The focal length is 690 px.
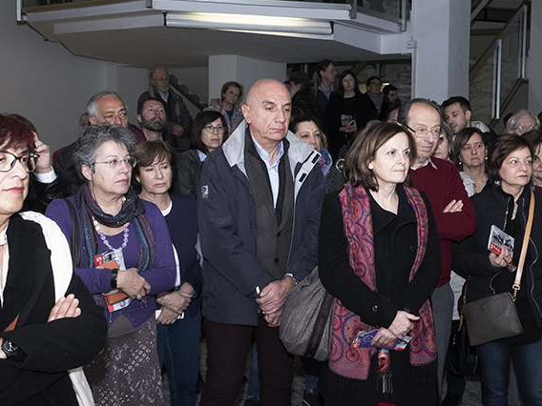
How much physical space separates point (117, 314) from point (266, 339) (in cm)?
66

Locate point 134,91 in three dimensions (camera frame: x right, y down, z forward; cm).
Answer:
(-241, -199, 1257)

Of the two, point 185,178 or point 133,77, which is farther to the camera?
point 133,77

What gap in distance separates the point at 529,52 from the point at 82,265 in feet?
31.0

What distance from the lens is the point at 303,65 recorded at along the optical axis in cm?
1136

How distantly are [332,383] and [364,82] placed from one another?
27.4 feet

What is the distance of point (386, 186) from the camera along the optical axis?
8.63 feet

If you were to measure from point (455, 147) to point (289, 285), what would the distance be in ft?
5.21

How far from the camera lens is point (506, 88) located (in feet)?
31.6

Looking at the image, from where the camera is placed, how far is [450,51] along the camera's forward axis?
8.23 metres

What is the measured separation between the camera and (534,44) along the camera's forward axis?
34.8 ft

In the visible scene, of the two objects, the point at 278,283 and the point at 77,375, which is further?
the point at 278,283

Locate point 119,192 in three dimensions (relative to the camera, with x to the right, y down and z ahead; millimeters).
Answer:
(-583, -41, 2776)

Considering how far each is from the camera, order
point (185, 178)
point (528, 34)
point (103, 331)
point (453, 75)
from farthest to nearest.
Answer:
point (528, 34) → point (453, 75) → point (185, 178) → point (103, 331)

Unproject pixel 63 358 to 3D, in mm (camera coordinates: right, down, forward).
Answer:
(-489, 371, 1724)

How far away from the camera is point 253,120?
2979 millimetres

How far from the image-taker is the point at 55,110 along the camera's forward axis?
11671mm

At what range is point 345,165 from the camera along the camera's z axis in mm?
2663

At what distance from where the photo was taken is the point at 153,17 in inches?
320

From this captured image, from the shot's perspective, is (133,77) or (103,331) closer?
(103,331)

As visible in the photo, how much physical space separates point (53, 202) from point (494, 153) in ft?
6.34

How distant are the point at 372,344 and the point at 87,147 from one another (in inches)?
53.2

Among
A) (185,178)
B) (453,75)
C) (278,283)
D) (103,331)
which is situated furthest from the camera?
(453,75)
